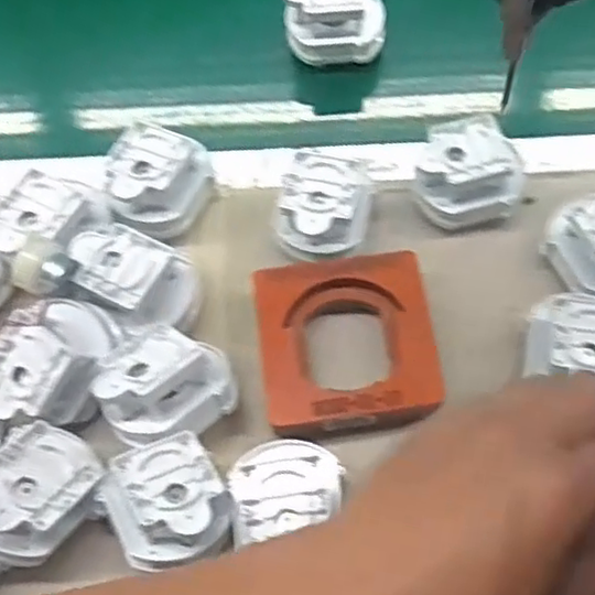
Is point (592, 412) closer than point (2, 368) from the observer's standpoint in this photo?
Yes

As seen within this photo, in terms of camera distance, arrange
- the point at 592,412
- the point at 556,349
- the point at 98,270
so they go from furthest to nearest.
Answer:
the point at 98,270 → the point at 556,349 → the point at 592,412

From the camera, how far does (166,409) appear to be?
1.284 ft

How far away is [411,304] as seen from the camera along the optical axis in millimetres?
413

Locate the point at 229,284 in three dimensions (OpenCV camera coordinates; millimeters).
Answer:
(-43, -8, 469)

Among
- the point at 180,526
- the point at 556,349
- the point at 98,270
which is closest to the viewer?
the point at 180,526

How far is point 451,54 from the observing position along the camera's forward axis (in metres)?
0.57

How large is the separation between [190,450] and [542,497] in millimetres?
207

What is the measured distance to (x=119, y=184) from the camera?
0.45 meters

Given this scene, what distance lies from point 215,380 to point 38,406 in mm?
94

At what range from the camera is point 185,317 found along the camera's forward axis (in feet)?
1.43

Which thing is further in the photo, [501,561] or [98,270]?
[98,270]

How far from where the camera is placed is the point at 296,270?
1.431ft

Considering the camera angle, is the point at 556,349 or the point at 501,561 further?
the point at 556,349

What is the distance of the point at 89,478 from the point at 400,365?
0.581ft

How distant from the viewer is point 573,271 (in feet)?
1.40

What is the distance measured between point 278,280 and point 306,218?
1.59 inches

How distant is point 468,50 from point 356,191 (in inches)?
8.35

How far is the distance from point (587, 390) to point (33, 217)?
0.33 m

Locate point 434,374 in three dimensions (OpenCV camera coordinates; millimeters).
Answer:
(77, 43, 397)

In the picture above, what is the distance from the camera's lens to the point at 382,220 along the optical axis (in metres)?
0.47

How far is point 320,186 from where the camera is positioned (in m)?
0.44

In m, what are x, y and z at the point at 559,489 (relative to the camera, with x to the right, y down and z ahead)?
(0.083, 0.061, 0.220)
